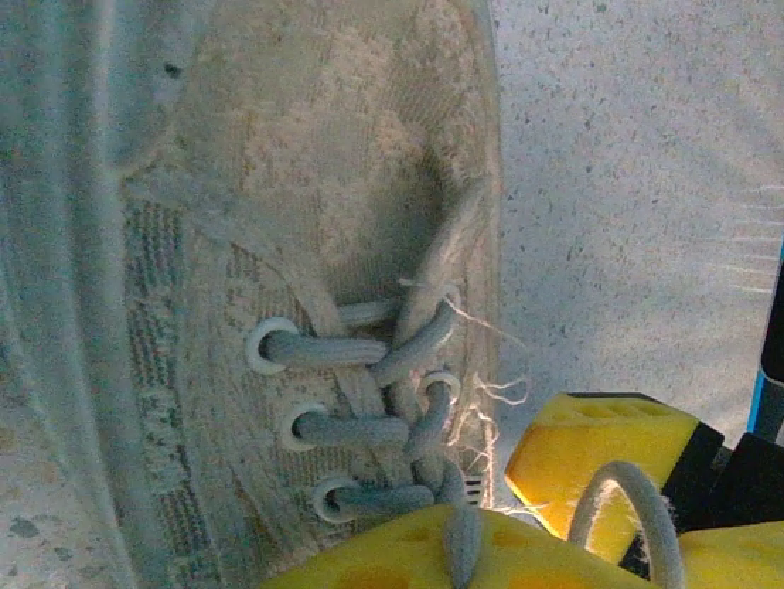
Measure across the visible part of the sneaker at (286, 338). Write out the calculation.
Actual span ≈ 8.5 cm
Opposite edges: (19, 338), (494, 338)
Apparent span = 494 - 19 = 475 px
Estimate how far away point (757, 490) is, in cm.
16.1
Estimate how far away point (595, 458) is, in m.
0.15
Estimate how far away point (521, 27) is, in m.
0.18
